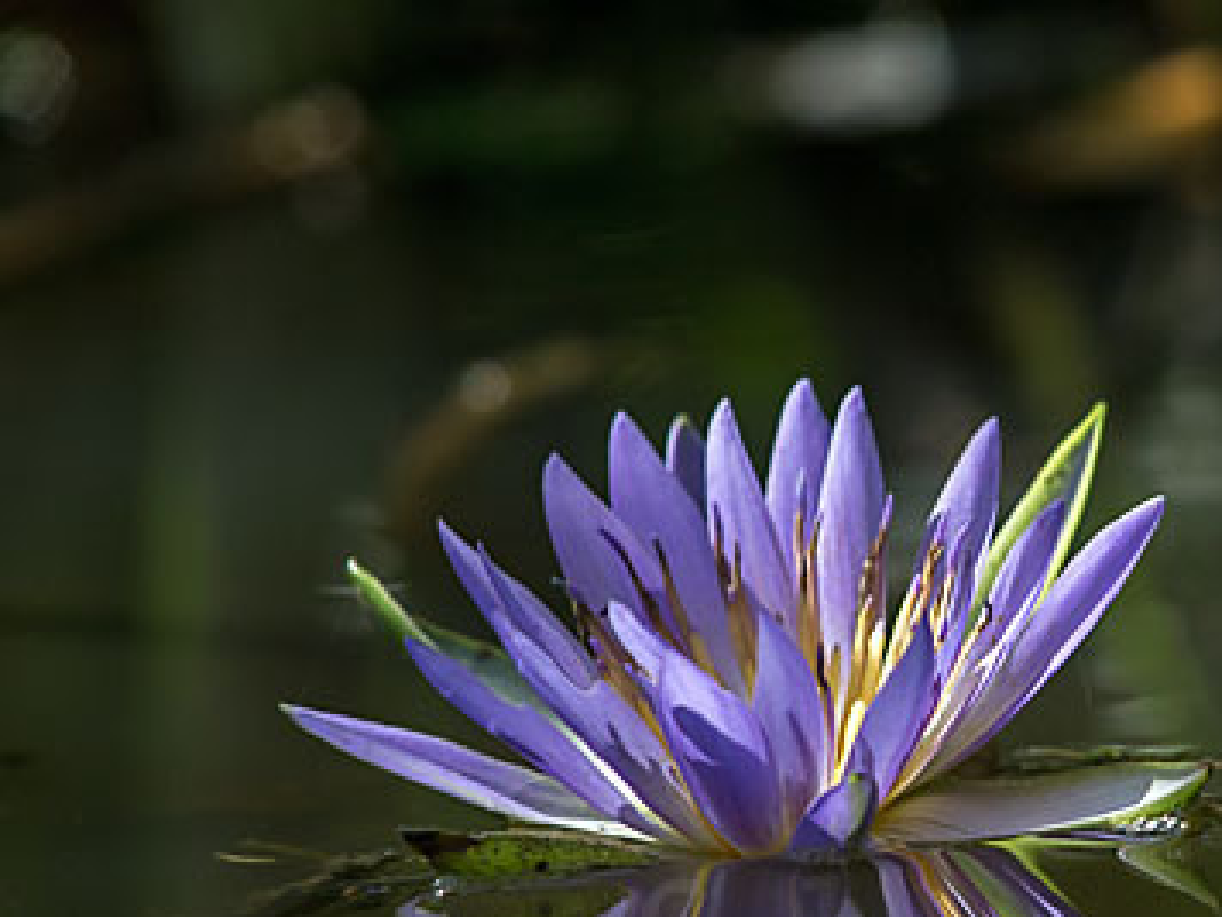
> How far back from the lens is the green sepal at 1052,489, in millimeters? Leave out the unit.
576
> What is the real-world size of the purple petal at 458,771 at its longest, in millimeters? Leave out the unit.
53
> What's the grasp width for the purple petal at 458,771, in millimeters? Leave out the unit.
16
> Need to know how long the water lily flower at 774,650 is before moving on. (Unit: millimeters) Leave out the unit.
116
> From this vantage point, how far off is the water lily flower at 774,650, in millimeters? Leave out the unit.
530
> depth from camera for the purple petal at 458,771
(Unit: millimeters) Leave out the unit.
563
